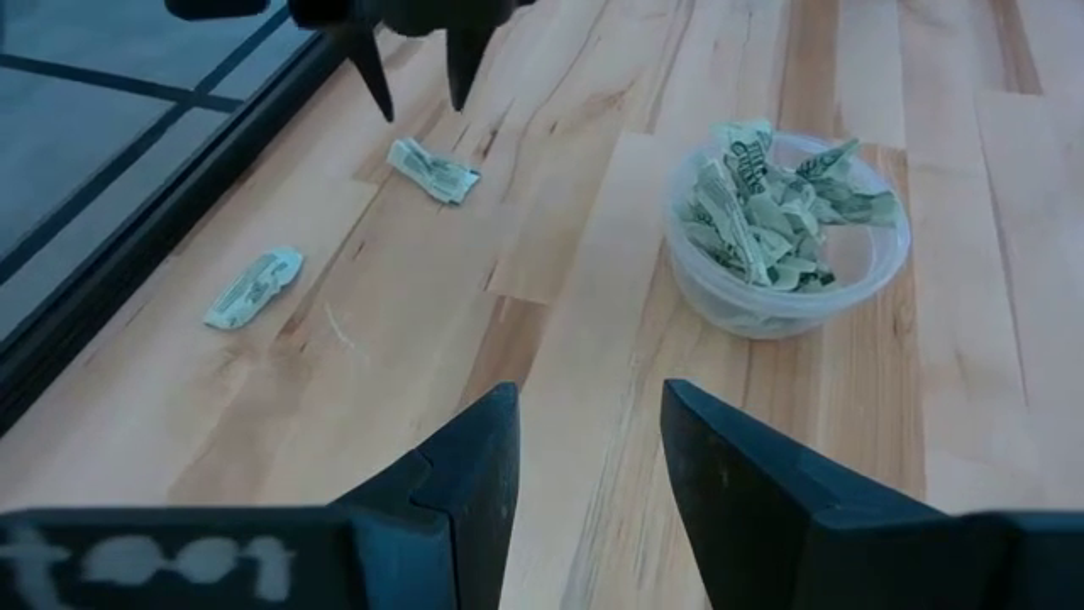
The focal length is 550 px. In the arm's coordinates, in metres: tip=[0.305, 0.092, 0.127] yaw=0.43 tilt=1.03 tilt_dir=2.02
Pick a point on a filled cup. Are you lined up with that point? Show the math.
Filled cup: at (788, 227)
Going straight down, the gripper lands at: (584, 572)
Gap right in the picture ≈ 0.089 m
Gap up in the picture ≈ 0.118 m
Picture right, in the arm's axes = (cos(yaw), sin(yaw)) = (cos(0.43), sin(0.43)) = (0.909, 0.417)
Picture up, in the arm's axes = (-sin(yaw), cos(yaw)) = (-0.417, 0.909)
Move = gap right * picture right + gap up * picture up = 0.089 * (0.909, 0.417) + 0.118 * (-0.417, 0.909) = (0.032, 0.144) m
Goal = tip + move = (0.305, 0.092) + (0.032, 0.144) = (0.337, 0.236) m
Length of the move = sqrt(0.032^2 + 0.144^2) = 0.148 m
Lined up (within 0.02 m)? 0.148 >= 0.02, so no
